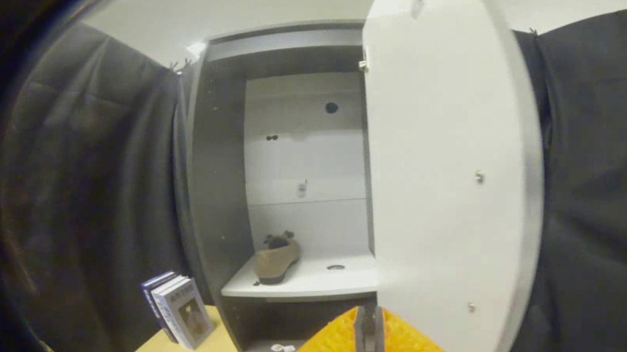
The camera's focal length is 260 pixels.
Input: Give the depth of the spot at x=568, y=218 relative to the camera.
Output: approx. 0.512 m
Input: Where in the image can you see a white shelf?
Output: x=328, y=283
Input: Does the photo show a tan shoe? Write 1 for yes and 0 for no.
Output: 1
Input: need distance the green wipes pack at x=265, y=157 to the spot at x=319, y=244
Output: not in view
